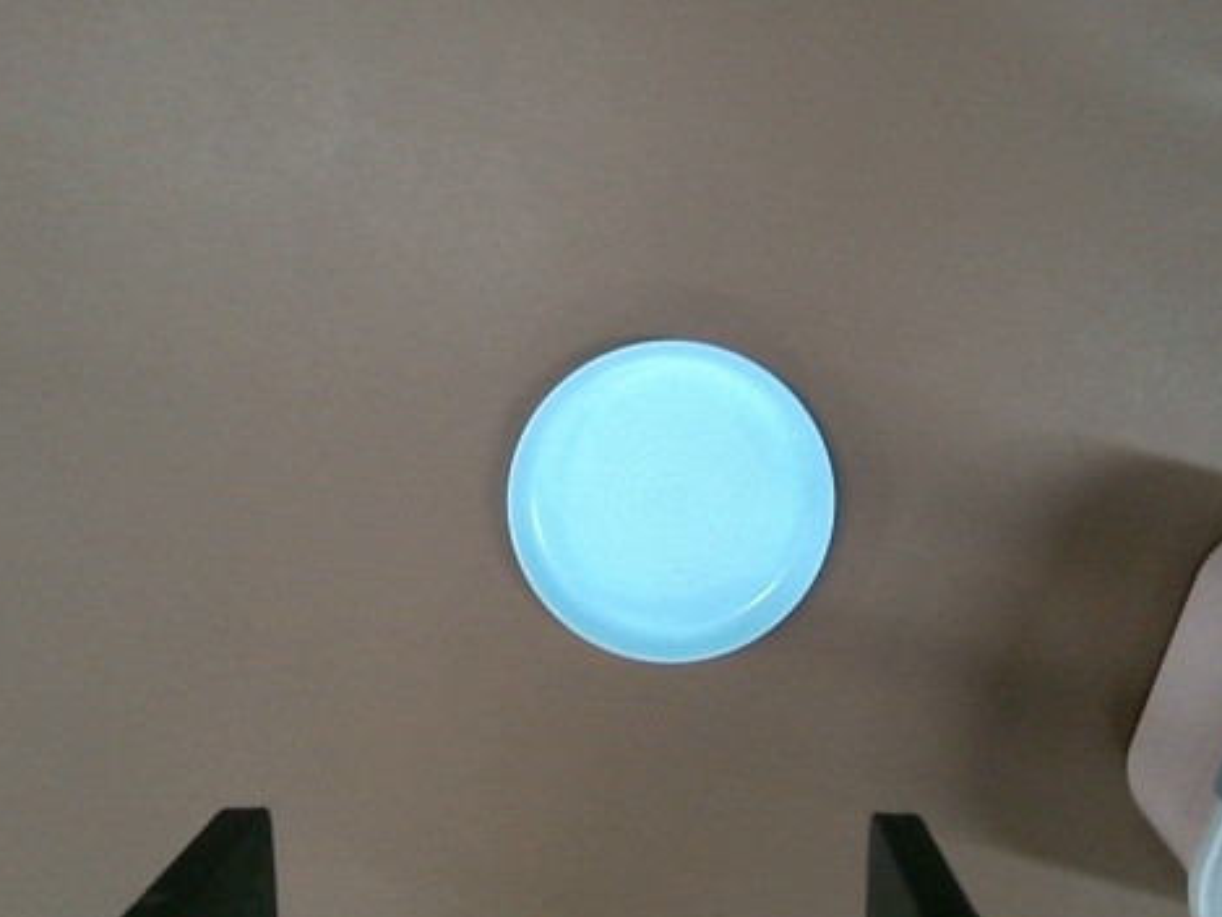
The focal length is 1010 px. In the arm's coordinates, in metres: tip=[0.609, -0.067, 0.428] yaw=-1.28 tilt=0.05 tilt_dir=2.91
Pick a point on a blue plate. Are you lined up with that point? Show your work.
Blue plate: at (673, 501)
Where the gripper would land: (635, 498)
Gap right in the picture ≈ 0.022 m
Gap up in the picture ≈ -0.002 m
Picture right, in the arm's axes = (cos(yaw), sin(yaw)) = (cos(-1.28), sin(-1.28)) = (0.287, -0.958)
Picture up, in the arm's axes = (-sin(yaw), cos(yaw)) = (0.958, 0.287)
Move = gap right · picture right + gap up · picture up = 0.022 · (0.287, -0.958) + (-0.002) · (0.958, 0.287) = (0.004, -0.022) m
Goal = tip + move = (0.609, -0.067) + (0.004, -0.022) = (0.613, -0.089) m
Length of the move = √(0.004² + (-0.022)²) = 0.022 m
Lined up (within 0.02 m)? 0.022 ≥ 0.02, so no
